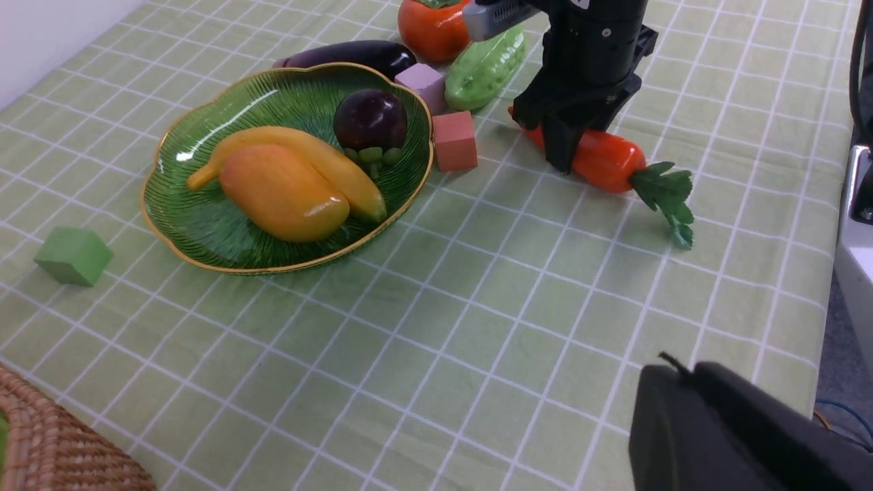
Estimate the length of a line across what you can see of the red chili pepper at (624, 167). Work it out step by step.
True size ≈ 9.9 cm
Opposite edges: (581, 138), (691, 212)
Apparent size = √((691 − 581)² + (212 − 138)²) = 133 px
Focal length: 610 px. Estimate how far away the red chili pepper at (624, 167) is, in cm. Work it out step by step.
Distance = focal length × true size ÷ apparent size = 610 × 9.9 ÷ 133 = 45.4 cm
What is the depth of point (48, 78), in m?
0.675
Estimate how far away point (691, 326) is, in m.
0.428
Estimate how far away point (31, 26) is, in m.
0.632
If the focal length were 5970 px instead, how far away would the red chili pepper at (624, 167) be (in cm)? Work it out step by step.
Distance = focal length × true size ÷ apparent size = 5970 × 9.9 ÷ 133 = 444.4 cm
